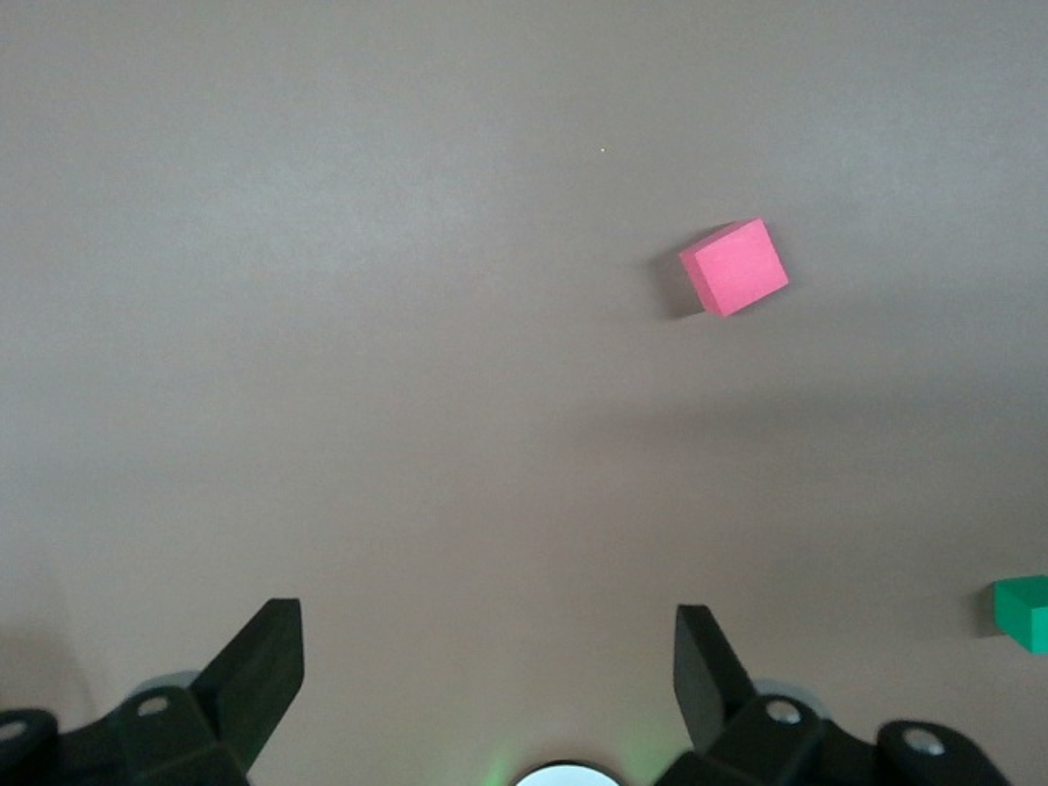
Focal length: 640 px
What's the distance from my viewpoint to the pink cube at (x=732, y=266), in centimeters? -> 51.2 centimetres
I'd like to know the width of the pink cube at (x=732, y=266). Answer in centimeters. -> 6.8 centimetres
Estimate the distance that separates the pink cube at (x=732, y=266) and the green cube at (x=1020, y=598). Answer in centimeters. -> 44.2 centimetres
